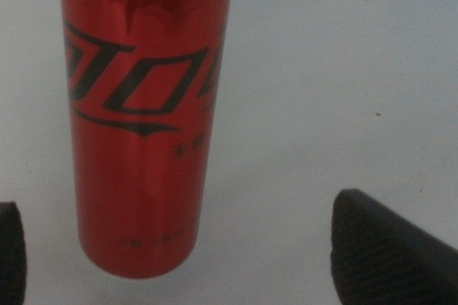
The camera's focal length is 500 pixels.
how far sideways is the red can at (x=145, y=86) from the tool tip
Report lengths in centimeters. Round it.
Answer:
left by 1 centimeter
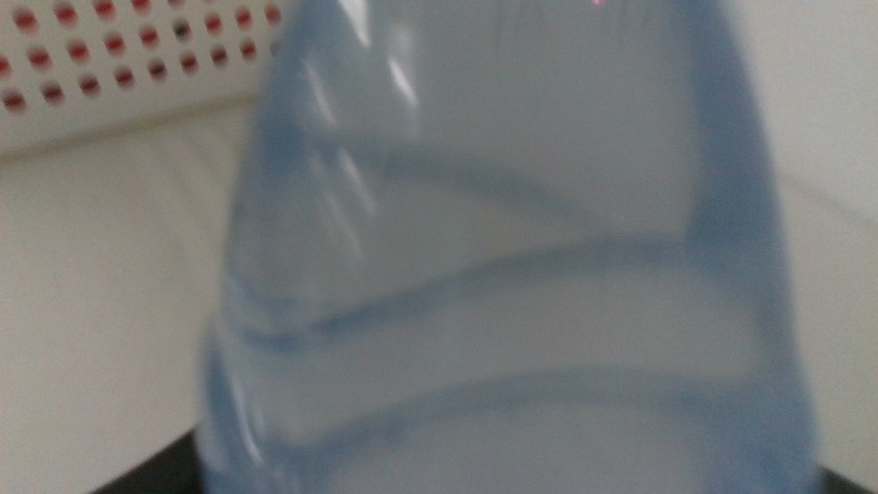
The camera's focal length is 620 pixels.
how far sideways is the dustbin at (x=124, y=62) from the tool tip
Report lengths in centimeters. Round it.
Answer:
left by 15 centimeters
